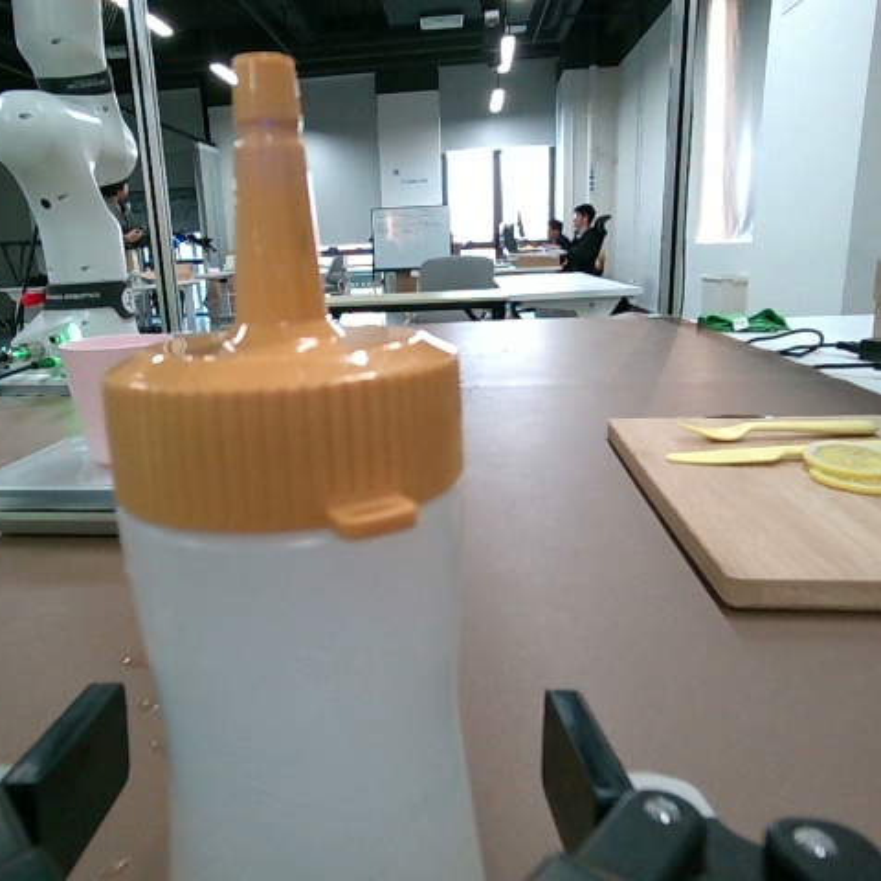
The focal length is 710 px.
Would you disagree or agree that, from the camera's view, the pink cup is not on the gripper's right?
Agree
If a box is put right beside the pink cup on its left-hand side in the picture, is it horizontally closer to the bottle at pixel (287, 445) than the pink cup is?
No
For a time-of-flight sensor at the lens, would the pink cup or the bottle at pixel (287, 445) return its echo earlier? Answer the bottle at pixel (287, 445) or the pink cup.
The bottle
